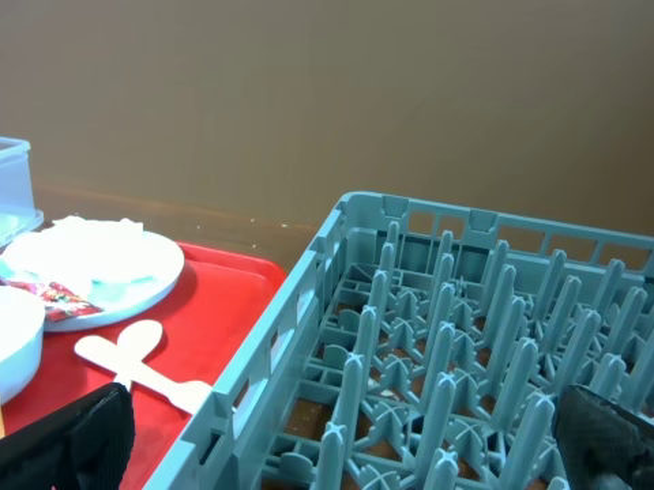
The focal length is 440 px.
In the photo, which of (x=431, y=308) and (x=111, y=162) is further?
(x=111, y=162)

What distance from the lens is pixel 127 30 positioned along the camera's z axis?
59.3 centimetres

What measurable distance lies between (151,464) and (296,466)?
0.092 m

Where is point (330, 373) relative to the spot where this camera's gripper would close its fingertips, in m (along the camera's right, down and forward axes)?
(0.000, 0.068, 0.257)

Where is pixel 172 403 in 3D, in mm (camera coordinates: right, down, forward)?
(-108, 111, 314)

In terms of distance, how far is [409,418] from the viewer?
0.315 meters

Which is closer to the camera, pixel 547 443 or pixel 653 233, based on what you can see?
pixel 547 443

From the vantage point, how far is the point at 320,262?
0.373 meters

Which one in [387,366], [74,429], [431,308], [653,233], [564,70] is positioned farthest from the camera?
[653,233]

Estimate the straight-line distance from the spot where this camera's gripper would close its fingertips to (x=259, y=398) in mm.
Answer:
176

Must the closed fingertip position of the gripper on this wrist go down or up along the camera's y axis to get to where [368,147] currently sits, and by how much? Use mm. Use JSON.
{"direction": "up", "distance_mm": 165}

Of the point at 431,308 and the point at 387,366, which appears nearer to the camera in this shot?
the point at 387,366

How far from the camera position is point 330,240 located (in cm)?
40.1

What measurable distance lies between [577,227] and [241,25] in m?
0.464

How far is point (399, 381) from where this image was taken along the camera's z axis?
34.1 centimetres

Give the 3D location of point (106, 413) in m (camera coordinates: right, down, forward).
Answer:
(-0.042, 0.032, 0.086)

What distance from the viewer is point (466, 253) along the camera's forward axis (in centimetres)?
48.2

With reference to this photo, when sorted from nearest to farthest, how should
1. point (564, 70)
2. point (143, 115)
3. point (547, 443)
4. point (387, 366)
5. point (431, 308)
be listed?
point (547, 443), point (387, 366), point (431, 308), point (564, 70), point (143, 115)

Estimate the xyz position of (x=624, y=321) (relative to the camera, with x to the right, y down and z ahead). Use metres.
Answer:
(0.258, 0.067, 0.369)

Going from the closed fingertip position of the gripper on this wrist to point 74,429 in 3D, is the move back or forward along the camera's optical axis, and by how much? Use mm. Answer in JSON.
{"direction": "back", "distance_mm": 19}

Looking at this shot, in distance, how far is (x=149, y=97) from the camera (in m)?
0.624

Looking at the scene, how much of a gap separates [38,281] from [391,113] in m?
0.433

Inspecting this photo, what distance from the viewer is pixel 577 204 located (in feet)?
1.843

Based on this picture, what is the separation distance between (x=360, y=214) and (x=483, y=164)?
0.194 metres

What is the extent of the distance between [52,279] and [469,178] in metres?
0.490

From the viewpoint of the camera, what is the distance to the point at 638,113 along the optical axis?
1.658 feet

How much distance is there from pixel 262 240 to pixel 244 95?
0.640 ft
